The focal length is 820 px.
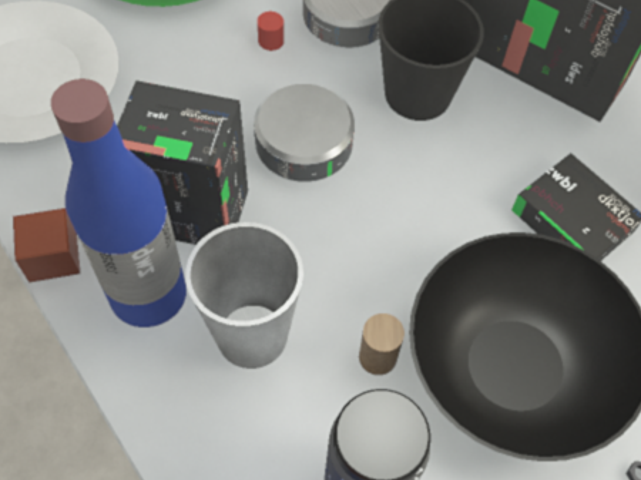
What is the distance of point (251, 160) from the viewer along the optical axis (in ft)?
2.345

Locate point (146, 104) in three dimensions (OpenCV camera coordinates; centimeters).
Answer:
(-12.3, -9.5, 59.1)

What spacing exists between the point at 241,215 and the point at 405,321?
0.533ft

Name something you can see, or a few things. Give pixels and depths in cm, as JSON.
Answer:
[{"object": "box", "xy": [577, 208], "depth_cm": 66.7}, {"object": "can", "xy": [345, 3], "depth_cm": 76.3}, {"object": "cylinder", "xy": [381, 343], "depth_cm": 58.0}]

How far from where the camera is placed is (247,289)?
24.48 inches

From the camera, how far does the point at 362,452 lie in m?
0.466

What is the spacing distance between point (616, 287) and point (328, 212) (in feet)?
0.780

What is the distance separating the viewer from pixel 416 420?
0.476 m

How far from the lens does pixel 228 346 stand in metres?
0.575

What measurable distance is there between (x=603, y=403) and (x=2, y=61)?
58.9 cm

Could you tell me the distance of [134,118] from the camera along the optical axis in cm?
58.4

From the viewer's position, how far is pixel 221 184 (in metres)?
0.589

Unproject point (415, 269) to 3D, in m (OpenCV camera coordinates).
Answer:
(0.077, 0.024, 0.665)

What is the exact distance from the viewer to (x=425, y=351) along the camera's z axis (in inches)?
23.49
